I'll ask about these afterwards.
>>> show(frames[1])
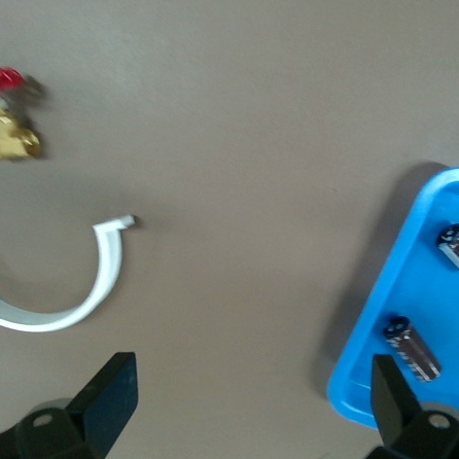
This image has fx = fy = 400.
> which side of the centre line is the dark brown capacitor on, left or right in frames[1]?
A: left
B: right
B
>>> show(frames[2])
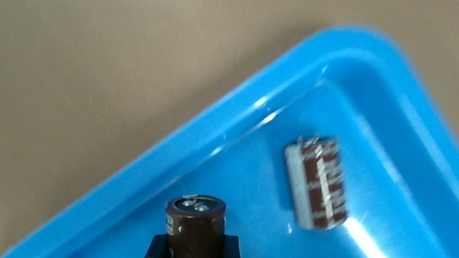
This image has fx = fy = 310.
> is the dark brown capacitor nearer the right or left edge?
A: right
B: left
A
